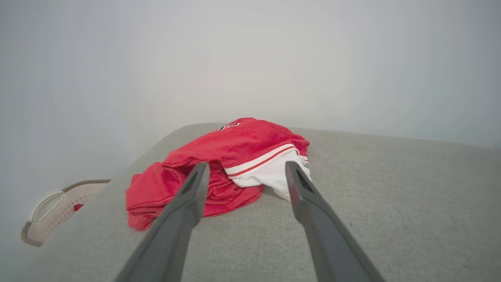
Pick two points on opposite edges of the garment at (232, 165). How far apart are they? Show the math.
Actual span ≈ 28.2 cm
Opposite edges: (127, 189), (306, 149)
Apparent span = √((306 − 127)² + (189 − 149)²) = 183 px
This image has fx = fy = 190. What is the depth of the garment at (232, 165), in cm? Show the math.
Distance = focal length × actual span ÷ apparent span = 190 × 28.2 ÷ 183 = 29.3 cm
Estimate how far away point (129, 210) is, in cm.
22.9
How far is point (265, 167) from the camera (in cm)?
27.2
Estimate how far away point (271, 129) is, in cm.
31.2
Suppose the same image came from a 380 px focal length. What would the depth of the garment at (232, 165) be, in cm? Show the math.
Distance = focal length × actual span ÷ apparent span = 380 × 28.2 ÷ 183 = 58.6 cm
